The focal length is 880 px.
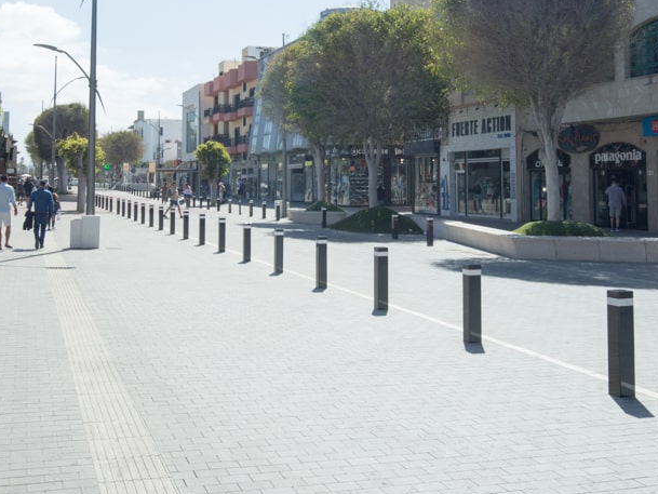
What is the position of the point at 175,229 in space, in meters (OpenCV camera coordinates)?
(-5.34, -0.65, 30.37)

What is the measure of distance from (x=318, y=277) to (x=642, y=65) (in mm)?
17765

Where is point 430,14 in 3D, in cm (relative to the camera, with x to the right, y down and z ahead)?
(388, -896, 3333)

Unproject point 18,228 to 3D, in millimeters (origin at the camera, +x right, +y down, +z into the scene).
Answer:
(-11601, -728, 32494)

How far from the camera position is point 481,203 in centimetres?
3872

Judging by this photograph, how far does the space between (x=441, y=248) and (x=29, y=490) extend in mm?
19413

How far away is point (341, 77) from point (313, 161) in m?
22.3

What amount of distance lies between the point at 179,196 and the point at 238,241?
50661mm

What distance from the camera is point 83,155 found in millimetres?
68447

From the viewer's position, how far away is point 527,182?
3447cm

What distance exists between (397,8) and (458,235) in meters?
14.2

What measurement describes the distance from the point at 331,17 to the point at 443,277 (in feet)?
69.6

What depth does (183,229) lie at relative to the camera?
2888 cm

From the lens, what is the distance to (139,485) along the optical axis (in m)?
4.94

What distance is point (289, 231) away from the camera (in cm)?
3105

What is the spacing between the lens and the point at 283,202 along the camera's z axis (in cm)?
4376

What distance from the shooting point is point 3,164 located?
204ft

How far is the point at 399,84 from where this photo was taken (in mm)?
34353
